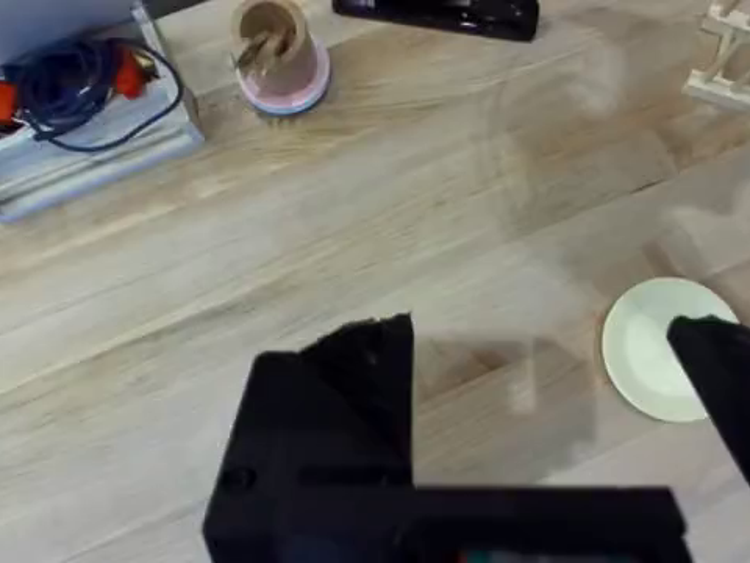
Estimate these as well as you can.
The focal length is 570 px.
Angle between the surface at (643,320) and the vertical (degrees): 86
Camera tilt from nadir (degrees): 12
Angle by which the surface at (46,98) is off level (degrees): 4
